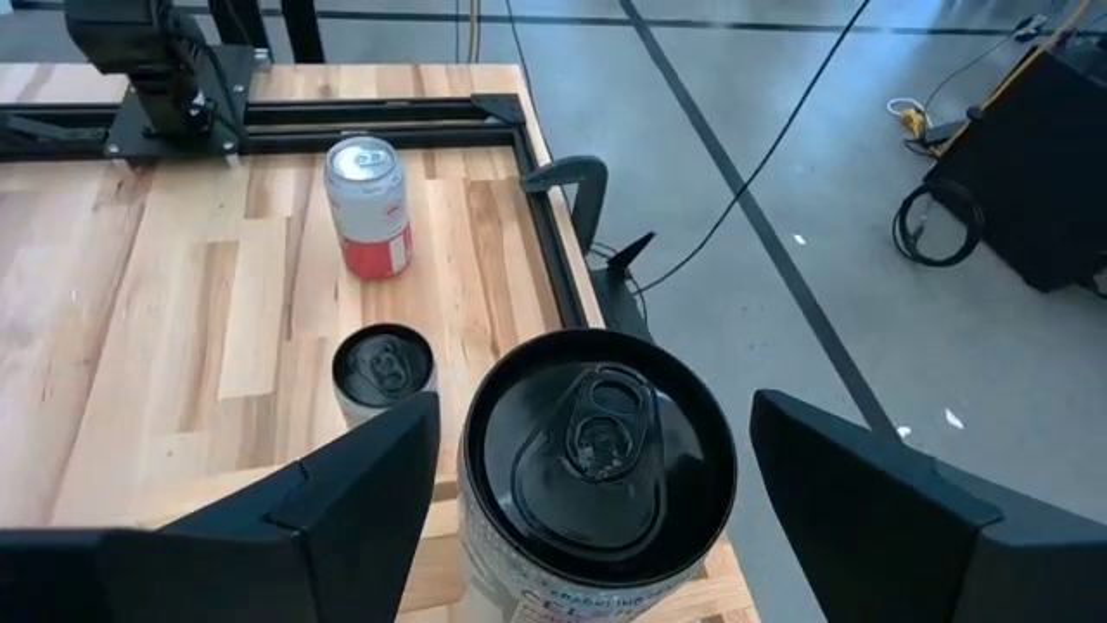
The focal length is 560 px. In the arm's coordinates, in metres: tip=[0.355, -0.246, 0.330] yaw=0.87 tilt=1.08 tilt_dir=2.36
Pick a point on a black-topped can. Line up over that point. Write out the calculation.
Black-topped can: pixel (383, 366)
Going straight down, the gripper lands: below the picture
Error right in the picture ≈ -0.078 m
Error up in the picture ≈ 0.123 m
Picture right, in the arm's axes = (cos(yaw), sin(yaw)) = (cos(0.87), sin(0.87)) = (0.645, 0.764)
Picture up, in the arm's axes = (-sin(yaw), cos(yaw)) = (-0.764, 0.645)
Move = error right * picture right + error up * picture up = -0.078 * (0.645, 0.764) + 0.123 * (-0.764, 0.645) = (-0.144, 0.020) m
Goal = tip + move = (0.355, -0.246) + (-0.144, 0.020) = (0.211, -0.226) m
Distance to move = sqrt((-0.144)^2 + 0.020^2) = 0.145 m
Already lined up (within 0.02 m)? 0.145 >= 0.02, so no
